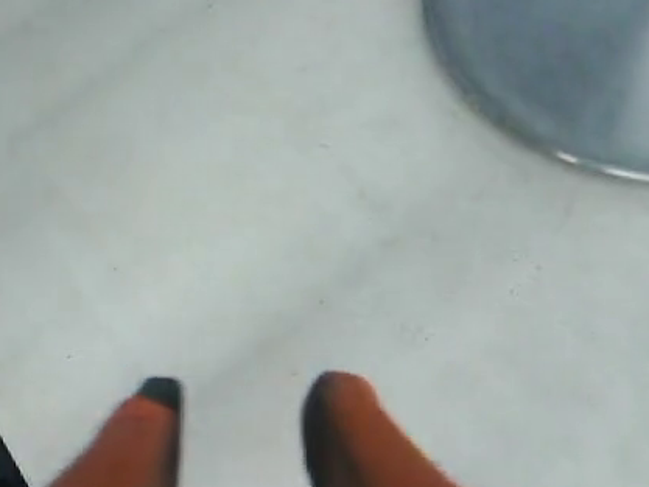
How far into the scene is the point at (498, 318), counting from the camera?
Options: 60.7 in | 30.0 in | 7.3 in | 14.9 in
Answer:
14.9 in
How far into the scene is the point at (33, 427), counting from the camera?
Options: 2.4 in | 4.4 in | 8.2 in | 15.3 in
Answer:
15.3 in
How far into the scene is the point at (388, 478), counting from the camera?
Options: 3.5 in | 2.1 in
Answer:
3.5 in
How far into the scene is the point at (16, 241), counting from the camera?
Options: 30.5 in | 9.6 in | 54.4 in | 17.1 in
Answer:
17.1 in
